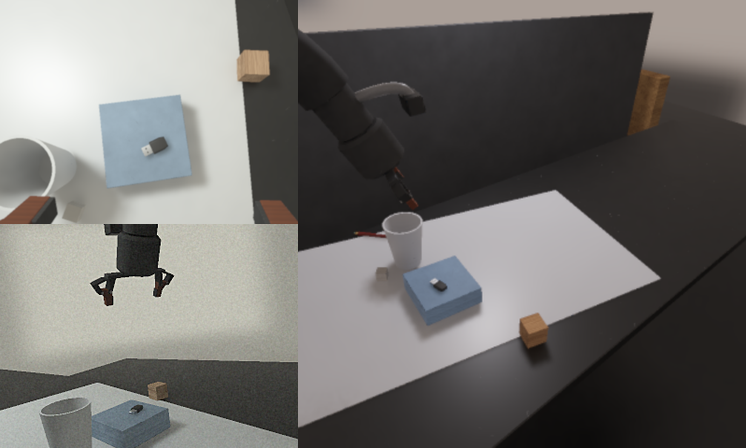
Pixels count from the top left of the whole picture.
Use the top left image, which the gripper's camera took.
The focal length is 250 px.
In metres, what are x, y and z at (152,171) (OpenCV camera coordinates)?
(0.006, 0.077, 0.320)

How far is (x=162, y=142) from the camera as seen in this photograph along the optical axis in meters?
0.317

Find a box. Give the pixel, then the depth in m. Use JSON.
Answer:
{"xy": [136, 133], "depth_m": 0.329}

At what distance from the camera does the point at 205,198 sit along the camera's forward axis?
0.347m

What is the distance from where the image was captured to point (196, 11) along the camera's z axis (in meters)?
0.398

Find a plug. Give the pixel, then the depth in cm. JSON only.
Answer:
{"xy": [155, 146], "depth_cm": 31.7}

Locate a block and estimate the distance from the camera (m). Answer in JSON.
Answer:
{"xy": [73, 211], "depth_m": 0.334}

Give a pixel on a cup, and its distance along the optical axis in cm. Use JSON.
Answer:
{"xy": [22, 171], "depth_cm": 32.9}

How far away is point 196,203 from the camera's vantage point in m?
0.346

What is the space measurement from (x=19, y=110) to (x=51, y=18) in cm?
15.0

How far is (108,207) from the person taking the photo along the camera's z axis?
352mm

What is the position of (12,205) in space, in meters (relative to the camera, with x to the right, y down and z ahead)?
(-0.139, 0.096, 0.269)

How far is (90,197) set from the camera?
0.355 m

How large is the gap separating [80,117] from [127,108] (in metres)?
0.083

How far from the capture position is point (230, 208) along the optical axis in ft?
1.124

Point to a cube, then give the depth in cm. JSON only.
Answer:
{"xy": [253, 66], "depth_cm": 34.0}

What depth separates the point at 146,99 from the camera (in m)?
0.337
